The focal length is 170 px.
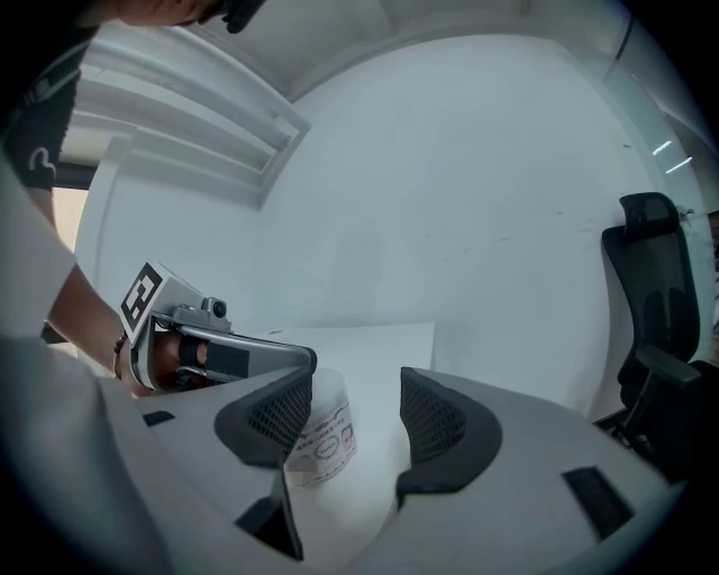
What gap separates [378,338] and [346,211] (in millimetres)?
569

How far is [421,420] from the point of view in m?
0.082

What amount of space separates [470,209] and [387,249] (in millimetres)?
352

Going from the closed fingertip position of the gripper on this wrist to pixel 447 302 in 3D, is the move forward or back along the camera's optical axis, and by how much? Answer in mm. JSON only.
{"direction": "forward", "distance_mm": 464}

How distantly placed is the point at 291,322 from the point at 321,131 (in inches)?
45.67

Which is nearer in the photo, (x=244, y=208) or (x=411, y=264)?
(x=411, y=264)

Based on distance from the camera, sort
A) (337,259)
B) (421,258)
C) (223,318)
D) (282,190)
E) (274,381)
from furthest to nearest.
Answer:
(282,190) > (337,259) > (421,258) > (223,318) > (274,381)

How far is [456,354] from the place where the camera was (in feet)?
1.816

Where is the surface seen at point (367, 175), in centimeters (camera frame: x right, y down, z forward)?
(4.2, -49.5, 69.1)

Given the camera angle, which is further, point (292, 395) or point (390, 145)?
point (390, 145)

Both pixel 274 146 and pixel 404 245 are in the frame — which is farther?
pixel 274 146

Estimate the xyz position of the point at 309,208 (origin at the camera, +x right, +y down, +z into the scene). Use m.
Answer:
(-0.263, -0.409, 0.842)

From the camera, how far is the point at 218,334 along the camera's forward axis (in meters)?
0.095

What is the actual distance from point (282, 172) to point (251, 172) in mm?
315

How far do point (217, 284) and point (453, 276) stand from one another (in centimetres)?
112.0

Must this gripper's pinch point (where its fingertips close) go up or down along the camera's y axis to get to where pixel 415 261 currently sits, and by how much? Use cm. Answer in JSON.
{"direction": "up", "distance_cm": 14.3}

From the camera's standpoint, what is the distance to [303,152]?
0.869 m

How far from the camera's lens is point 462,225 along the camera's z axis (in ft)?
1.767

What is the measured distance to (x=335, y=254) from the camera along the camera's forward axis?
0.773 m

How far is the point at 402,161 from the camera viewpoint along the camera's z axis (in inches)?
24.36

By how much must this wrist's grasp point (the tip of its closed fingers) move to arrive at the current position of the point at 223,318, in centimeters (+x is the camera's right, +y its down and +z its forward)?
(-13.7, -1.7, 4.4)

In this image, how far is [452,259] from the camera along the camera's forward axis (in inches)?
22.09

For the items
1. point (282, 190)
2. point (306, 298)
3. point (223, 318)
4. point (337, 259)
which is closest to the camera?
point (223, 318)

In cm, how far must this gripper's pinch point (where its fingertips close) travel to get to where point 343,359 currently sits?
30.8

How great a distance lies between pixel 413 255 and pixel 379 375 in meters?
0.461

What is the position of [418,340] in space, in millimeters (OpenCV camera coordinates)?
(154, 145, 412)

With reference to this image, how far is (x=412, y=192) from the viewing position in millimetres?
611
